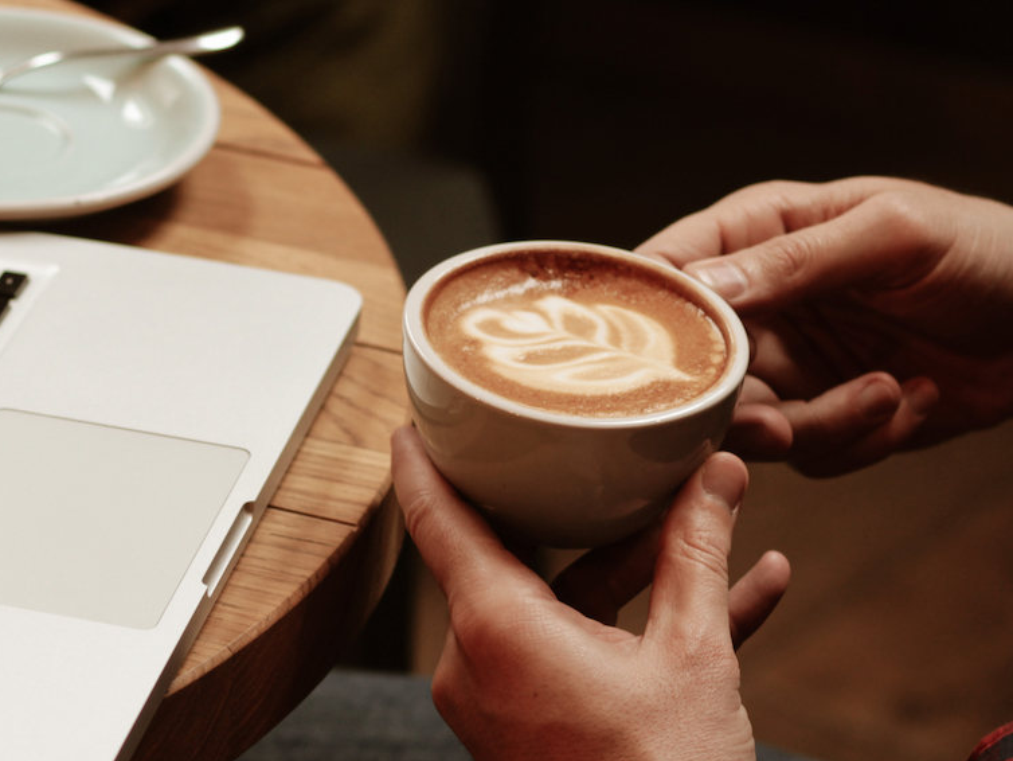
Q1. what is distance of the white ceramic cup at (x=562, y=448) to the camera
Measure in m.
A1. 0.486

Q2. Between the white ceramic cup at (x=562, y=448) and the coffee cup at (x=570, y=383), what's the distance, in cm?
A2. 4.0

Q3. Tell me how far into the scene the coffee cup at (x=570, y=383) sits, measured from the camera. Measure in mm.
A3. 521

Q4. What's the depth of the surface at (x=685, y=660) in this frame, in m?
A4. 0.498

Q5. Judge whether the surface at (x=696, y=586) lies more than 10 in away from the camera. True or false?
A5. True

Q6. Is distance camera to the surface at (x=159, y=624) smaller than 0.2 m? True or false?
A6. False

